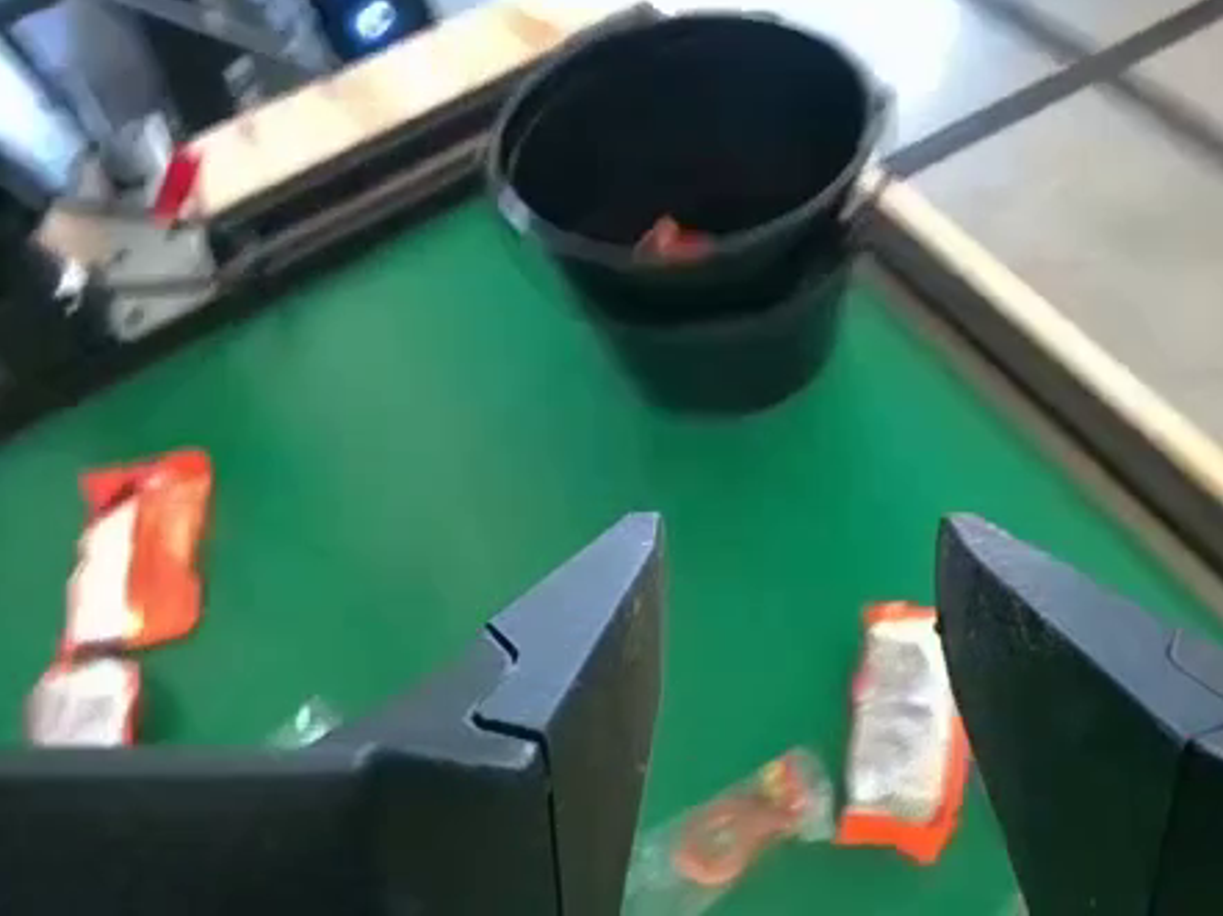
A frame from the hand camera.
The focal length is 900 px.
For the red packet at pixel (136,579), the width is 46 mm.
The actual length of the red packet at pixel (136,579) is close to 83 mm.
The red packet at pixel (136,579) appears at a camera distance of 371 mm.
